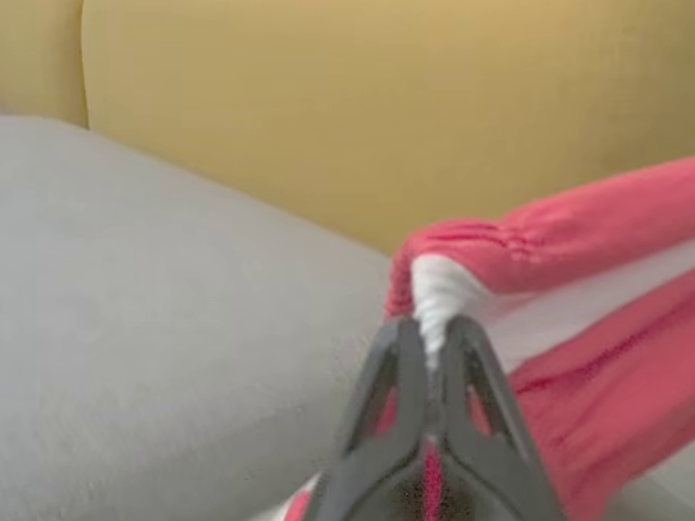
- lens-to-point (x=619, y=127) distance: 64.7cm.
- less depth (point (x=395, y=148) vs point (x=265, y=75)): Point (x=395, y=148).
- estimated depth of point (x=16, y=232): 73.4cm.
- point (x=246, y=512) camera depth: 48.9cm.
- point (x=255, y=410) camera range: 51.4cm.
- point (x=249, y=52) z distance from camera: 101.7cm.
